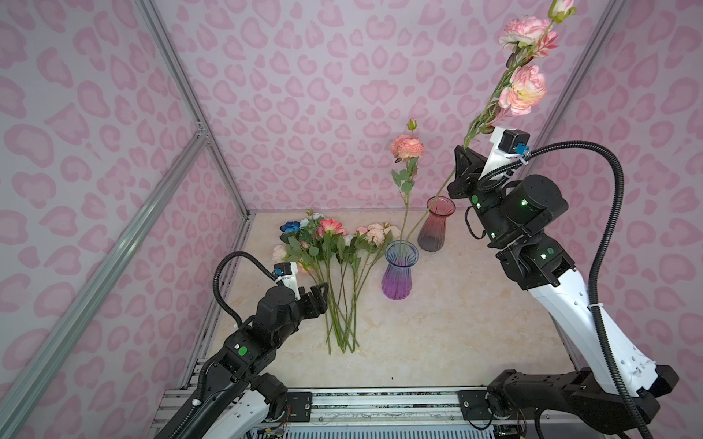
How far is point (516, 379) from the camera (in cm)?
63.0
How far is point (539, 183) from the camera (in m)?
0.394
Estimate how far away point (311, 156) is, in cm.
106.5
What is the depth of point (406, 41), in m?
0.788
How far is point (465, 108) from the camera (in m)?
0.928
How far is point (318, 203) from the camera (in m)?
1.256
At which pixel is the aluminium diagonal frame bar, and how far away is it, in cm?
(94, 284), 55.5 cm
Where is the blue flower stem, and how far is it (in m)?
(288, 226), 1.045 m
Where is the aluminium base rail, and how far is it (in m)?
(346, 408), 0.764 m
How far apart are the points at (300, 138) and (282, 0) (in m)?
0.389
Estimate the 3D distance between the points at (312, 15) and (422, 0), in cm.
29.5
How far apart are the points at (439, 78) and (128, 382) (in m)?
1.194
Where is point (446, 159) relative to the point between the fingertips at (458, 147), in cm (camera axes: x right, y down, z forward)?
-2.2, 2.3, 0.5
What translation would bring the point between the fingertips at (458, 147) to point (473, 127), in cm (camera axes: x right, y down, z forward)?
1.1, -2.3, -4.5
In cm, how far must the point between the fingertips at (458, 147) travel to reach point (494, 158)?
10.8
